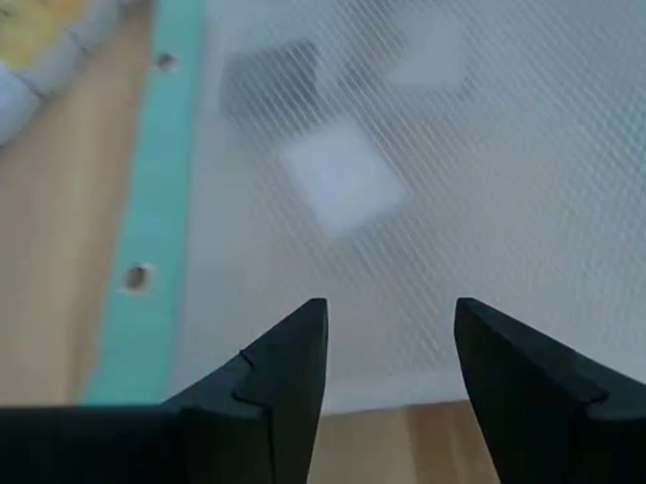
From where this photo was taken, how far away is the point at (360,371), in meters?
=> 0.168 meters.
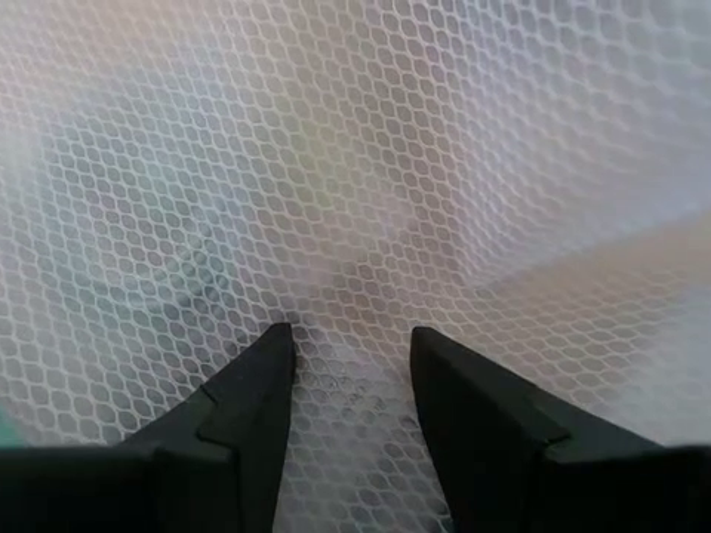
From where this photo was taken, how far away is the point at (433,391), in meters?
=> 0.093 meters.
